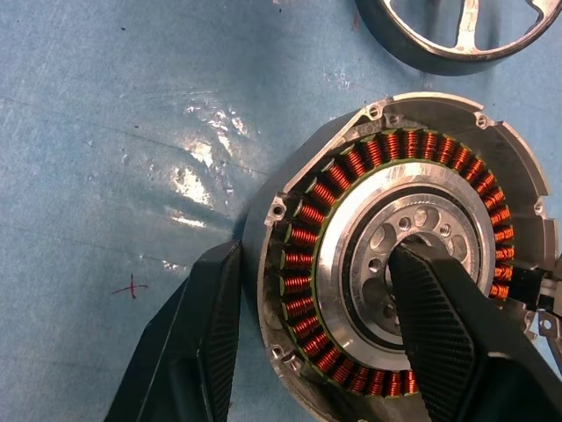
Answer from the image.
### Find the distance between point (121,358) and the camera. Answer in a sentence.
The depth is 9.7 cm.

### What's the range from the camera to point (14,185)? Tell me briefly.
9.1 cm, roughly.

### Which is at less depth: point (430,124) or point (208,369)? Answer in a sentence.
Point (208,369) is closer.

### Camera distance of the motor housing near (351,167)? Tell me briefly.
Roughly 9.3 cm from the viewpoint.

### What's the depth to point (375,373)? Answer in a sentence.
I'd say 9.9 cm.

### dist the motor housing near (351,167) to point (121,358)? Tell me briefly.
Roughly 8.3 cm.

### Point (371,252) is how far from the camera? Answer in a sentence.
Point (371,252) sits about 9.6 cm away.

